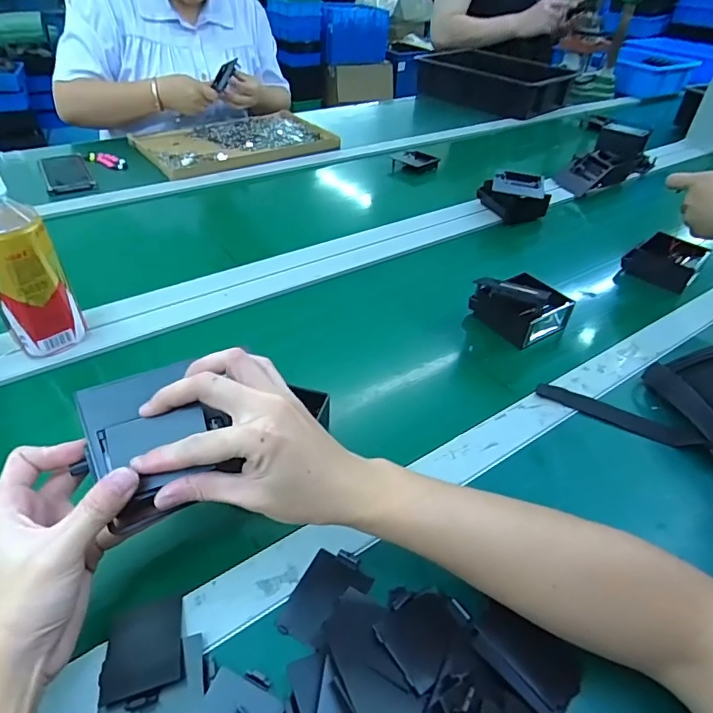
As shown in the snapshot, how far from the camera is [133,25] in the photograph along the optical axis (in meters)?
1.025

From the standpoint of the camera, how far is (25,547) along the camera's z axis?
0.267 m

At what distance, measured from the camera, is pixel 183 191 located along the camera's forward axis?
88.5cm

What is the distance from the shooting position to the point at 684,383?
47.2 cm

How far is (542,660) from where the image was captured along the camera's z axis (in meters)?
0.313

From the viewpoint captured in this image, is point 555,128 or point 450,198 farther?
point 450,198

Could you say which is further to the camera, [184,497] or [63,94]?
[63,94]

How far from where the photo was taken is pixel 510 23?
164.1cm

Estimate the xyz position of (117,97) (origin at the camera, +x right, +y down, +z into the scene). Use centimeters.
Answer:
(-53.0, -57.3, 105.9)

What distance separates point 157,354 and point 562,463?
46.5 cm

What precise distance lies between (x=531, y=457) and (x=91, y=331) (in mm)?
495

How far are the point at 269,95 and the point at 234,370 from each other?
110.1cm

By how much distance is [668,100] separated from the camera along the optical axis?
1438mm

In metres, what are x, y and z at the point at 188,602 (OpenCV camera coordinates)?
(-0.115, 0.169, 0.334)

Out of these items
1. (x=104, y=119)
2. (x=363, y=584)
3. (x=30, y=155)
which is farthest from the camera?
(x=104, y=119)

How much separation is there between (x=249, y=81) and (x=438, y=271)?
0.762 m

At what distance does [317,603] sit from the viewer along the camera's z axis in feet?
1.113

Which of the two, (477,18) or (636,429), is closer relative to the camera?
(636,429)

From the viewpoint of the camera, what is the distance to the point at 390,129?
152.1 centimetres

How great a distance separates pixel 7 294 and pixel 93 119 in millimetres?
826

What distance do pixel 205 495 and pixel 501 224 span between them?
0.691 metres

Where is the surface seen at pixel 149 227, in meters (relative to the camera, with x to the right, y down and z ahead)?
(-0.545, -0.340, 1.264)

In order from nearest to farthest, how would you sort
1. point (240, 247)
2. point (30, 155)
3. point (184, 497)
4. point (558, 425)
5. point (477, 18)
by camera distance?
point (184, 497) → point (558, 425) → point (30, 155) → point (240, 247) → point (477, 18)
